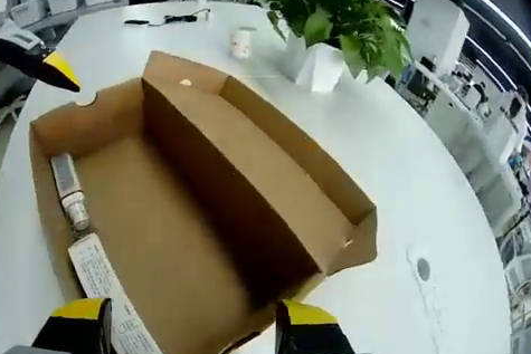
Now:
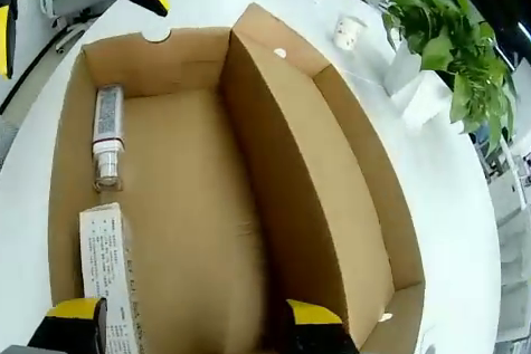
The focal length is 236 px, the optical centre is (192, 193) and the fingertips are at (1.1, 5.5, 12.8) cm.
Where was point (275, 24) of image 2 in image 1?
[176, 61]
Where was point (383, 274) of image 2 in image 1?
[337, 218]
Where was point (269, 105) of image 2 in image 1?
[190, 129]
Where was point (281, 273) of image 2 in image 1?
[243, 249]
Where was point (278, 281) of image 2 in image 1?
[244, 258]
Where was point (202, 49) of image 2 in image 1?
[125, 100]
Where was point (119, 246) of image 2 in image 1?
[106, 262]
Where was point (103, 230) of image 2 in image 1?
[90, 255]
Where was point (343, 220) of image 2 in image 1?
[284, 196]
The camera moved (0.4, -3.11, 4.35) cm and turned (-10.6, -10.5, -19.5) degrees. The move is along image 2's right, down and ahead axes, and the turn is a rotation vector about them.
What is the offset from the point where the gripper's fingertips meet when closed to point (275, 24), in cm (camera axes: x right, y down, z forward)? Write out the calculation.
Same point in image 1: (176, 61)
Lens distortion: too large to triangulate
Depth ≈ 19.5 cm
Right of the camera ≈ 9.0 cm
Down from the camera ≈ -18.4 cm
Offset = (right, down, depth) - fingertips = (9.0, -18.4, 19.5) - (1.1, 5.5, 12.8) = (7.9, -23.9, 6.7) cm
Between the fingers? no
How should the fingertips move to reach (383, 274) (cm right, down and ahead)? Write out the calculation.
Same point in image 1: (337, 218)
Lens distortion: too large to triangulate
Depth ≈ 16.3 cm
Right of the camera ≈ 18.6 cm
Down from the camera ≈ 7.8 cm
Offset = (right, down, depth) - fingertips = (18.6, 7.8, 16.3) - (1.1, 5.5, 12.8) = (17.5, 2.3, 3.5) cm
Between the fingers? no
